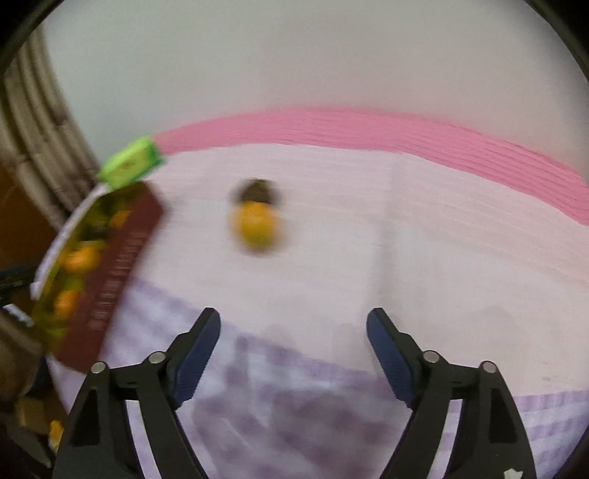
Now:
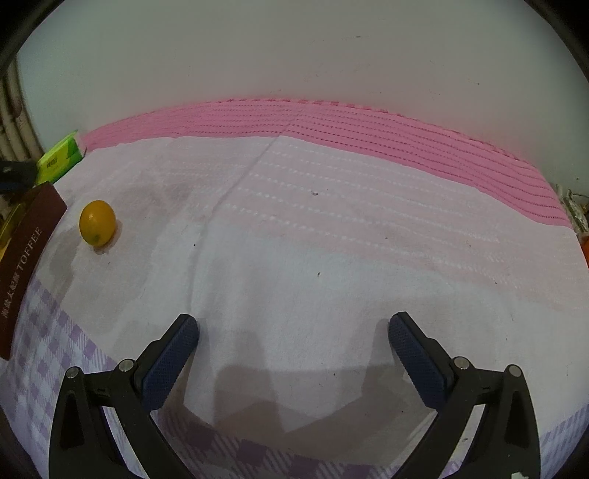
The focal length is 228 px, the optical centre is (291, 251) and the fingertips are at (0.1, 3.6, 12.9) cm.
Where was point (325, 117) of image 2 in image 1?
[424, 134]
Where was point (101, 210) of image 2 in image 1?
[264, 210]
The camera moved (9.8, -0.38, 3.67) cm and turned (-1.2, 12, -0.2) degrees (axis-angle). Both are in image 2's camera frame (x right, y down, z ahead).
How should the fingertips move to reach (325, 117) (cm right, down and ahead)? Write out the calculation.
Match in image 1: (424, 134)
Lens distortion: too large to triangulate
Depth ≈ 26.3 cm
Right of the camera ≈ 4.5 cm
Down from the camera ≈ -17.7 cm
From the fingertips = (right, down, depth) − fingertips = (4.5, -17.7, 26.3) − (0.1, 3.6, 12.9) = (4.4, -21.3, 13.4) cm
Between the fingers? no
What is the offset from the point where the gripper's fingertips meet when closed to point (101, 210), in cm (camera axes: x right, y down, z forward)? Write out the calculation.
Match in image 1: (264, 210)
Lens distortion: too large to triangulate
Depth ≈ 13.5 cm
Right of the camera ≈ -15.4 cm
Down from the camera ≈ -3.3 cm
From the fingertips = (right, down, depth) − fingertips = (-15.4, -3.3, 13.5) − (0.1, 3.6, 12.9) = (-15.5, -6.9, 0.6) cm
Between the fingers? no
